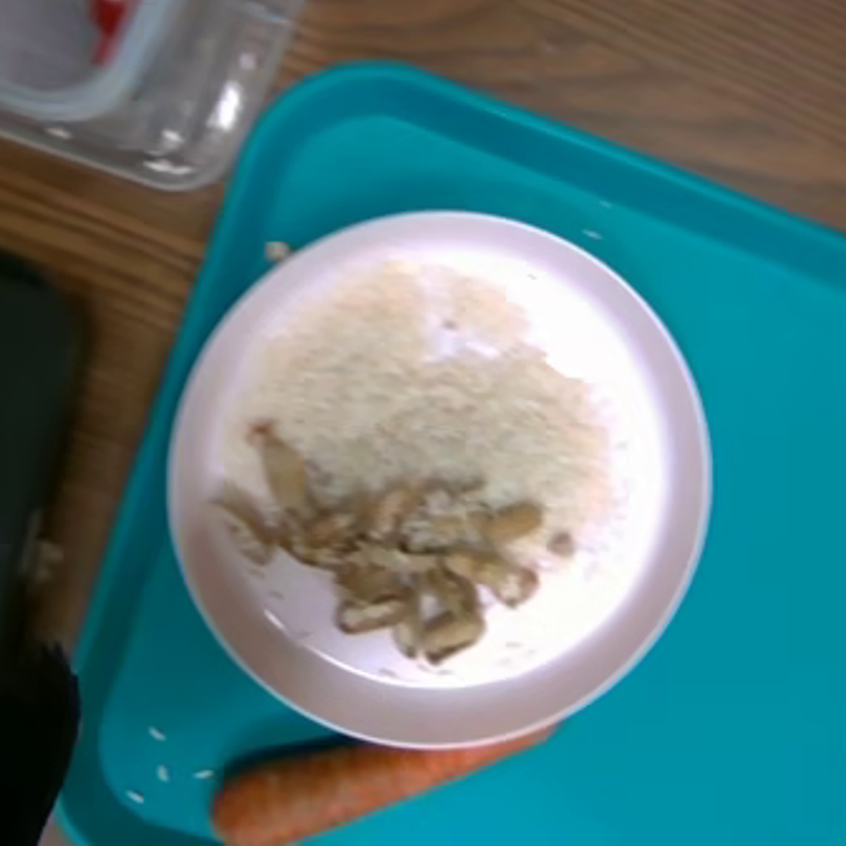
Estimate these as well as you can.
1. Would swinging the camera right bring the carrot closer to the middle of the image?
No.
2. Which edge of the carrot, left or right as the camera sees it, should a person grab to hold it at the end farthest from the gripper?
Left.
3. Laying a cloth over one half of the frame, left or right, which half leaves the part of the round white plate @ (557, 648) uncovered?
Left.
